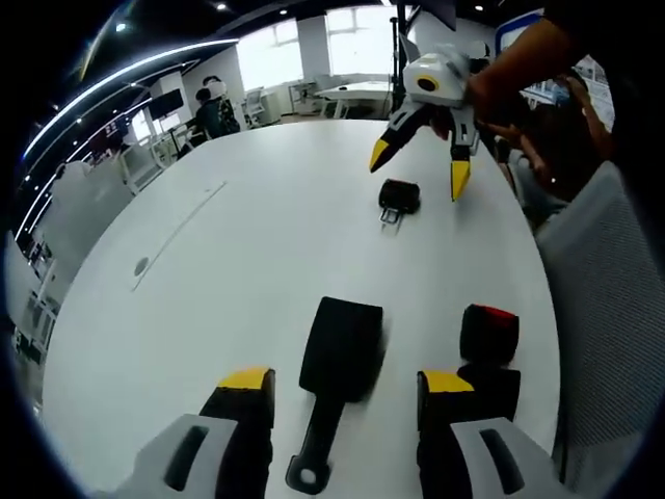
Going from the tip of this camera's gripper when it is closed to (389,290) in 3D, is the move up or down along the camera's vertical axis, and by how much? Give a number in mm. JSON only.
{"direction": "up", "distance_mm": 34}

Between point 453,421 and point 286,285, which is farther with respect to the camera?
point 286,285

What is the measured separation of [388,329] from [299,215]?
0.19 metres

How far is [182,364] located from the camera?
164 mm

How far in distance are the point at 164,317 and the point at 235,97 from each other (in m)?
4.95

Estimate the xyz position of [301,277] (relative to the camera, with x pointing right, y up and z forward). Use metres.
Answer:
(-0.042, -0.013, 0.222)

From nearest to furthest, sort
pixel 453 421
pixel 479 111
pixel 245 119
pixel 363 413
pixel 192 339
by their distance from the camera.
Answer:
pixel 453 421, pixel 363 413, pixel 192 339, pixel 479 111, pixel 245 119

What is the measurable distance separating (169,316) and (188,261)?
8.7 cm

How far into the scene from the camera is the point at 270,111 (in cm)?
333.9

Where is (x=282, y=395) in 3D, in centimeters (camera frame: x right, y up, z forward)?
(-4.9, -10.5, 14.9)

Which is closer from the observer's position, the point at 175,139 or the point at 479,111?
the point at 479,111

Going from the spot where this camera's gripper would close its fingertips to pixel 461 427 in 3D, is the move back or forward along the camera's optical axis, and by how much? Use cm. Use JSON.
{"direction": "back", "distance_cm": 6.4}

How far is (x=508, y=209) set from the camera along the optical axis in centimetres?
26.9

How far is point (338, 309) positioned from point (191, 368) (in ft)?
0.53

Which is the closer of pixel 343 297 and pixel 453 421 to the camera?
pixel 453 421

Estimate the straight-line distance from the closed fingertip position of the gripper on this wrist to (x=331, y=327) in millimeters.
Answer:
41

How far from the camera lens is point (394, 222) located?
0.853 feet

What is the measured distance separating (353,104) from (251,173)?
2.02 m

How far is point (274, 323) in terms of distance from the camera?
0.19 meters

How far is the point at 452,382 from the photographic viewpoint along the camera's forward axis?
8.5 centimetres

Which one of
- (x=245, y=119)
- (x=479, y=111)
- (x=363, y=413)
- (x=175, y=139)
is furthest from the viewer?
(x=245, y=119)

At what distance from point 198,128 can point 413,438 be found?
329.4 cm

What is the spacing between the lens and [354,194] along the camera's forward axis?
305 mm

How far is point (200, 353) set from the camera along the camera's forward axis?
17.2cm

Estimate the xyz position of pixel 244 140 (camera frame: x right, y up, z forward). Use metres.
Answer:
(-0.334, 0.419, 0.607)

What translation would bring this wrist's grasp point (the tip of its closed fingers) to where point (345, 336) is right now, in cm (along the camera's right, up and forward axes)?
(-0.2, 0.8, 3.3)

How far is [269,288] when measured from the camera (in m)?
0.22
